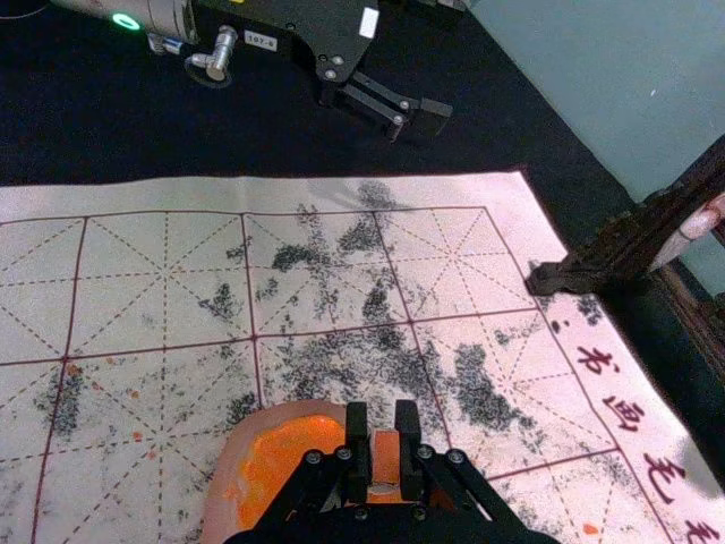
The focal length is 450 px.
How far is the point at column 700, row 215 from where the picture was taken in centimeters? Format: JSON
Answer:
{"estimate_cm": 23.4}
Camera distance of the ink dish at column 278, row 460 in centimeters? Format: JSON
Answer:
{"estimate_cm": 20.8}
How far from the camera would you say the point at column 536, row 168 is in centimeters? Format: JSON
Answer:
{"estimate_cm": 41.6}
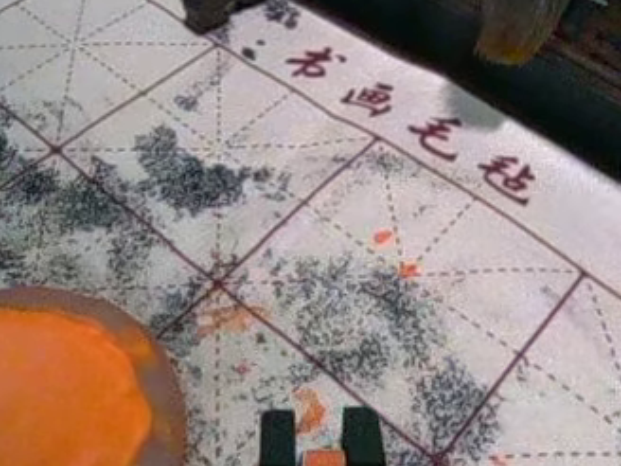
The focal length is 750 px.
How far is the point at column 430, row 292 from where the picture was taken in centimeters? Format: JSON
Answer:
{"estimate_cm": 28.1}
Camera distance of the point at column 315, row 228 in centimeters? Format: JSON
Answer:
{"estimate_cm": 29.6}
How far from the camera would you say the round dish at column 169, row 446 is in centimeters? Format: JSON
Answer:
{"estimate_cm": 22.9}
